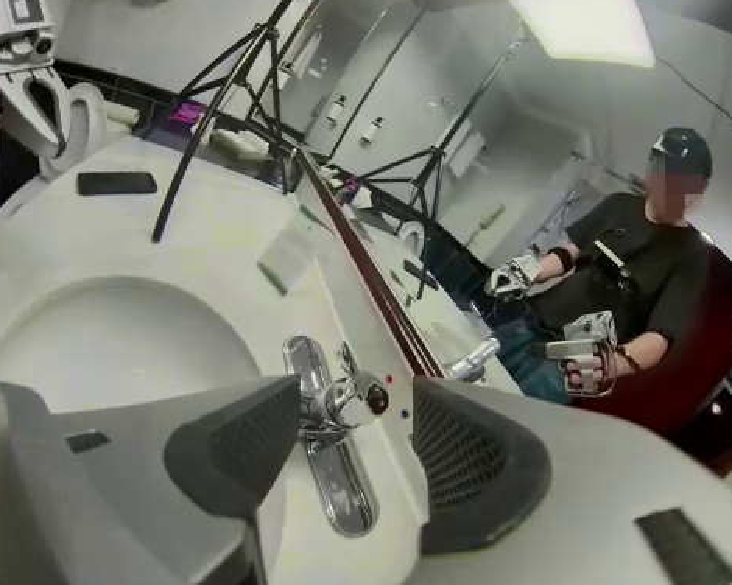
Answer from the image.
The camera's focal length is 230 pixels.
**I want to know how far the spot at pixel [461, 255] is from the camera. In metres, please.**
About 1.762 metres

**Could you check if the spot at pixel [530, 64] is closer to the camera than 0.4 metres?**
No

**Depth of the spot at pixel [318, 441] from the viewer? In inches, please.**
About 10.4 inches

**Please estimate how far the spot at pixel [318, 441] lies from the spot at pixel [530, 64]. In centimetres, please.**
About 208.1 centimetres

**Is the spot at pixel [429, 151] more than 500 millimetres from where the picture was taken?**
Yes

